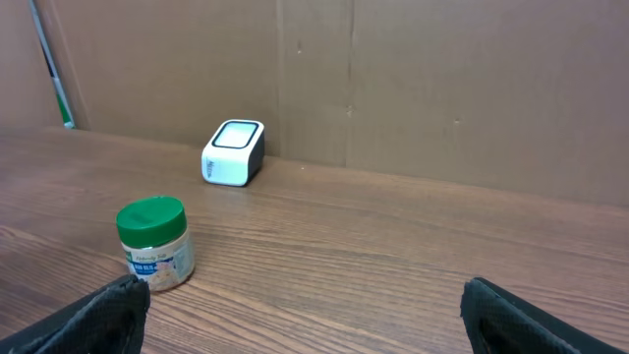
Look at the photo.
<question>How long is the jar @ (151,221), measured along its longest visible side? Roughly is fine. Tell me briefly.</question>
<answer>close to 0.10 metres</answer>
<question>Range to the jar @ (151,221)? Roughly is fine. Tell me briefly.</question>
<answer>Depth: 0.32 metres.</answer>
